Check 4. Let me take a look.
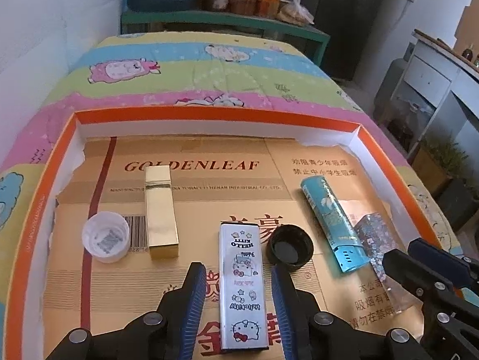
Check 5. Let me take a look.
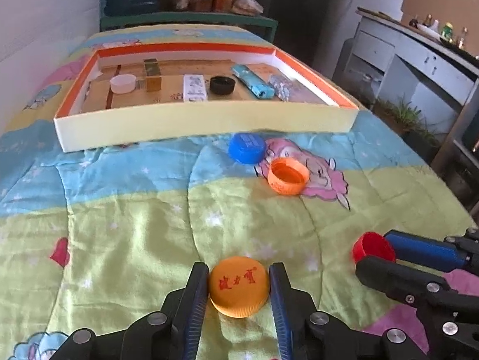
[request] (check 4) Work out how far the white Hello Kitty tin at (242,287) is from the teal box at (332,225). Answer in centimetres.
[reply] 9 cm
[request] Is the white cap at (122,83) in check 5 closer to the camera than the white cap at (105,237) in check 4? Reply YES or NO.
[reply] NO
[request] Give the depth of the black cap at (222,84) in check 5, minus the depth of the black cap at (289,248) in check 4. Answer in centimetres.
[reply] 10 cm
